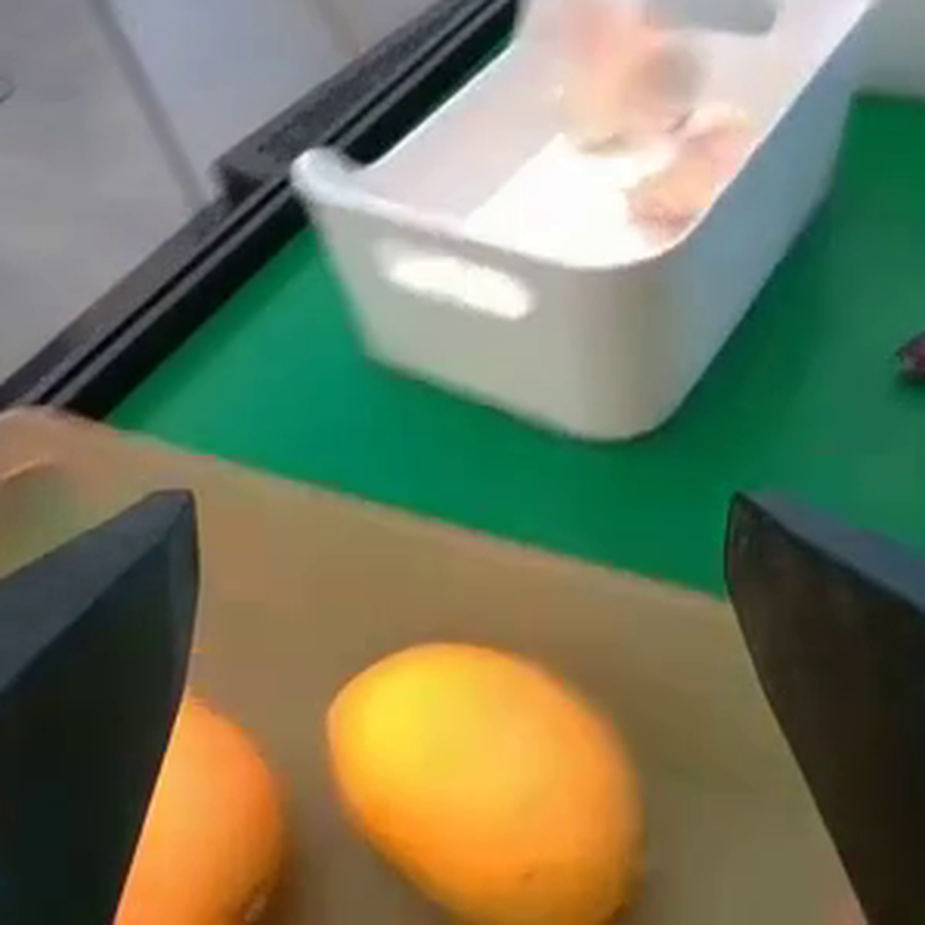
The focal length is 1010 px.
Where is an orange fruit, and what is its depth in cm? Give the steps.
Location: (484, 774)
Edges: (338, 784), (635, 784)
Size in the image = 635 - 338 = 297 px
Physical size ≈ 6.6 cm
Distance from the camera = focal length * physical size / size in the image = 1010 * 6.6 / 297 = 22.4 cm
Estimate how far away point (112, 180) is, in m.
2.30
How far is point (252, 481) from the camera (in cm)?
26.2
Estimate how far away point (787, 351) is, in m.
0.35
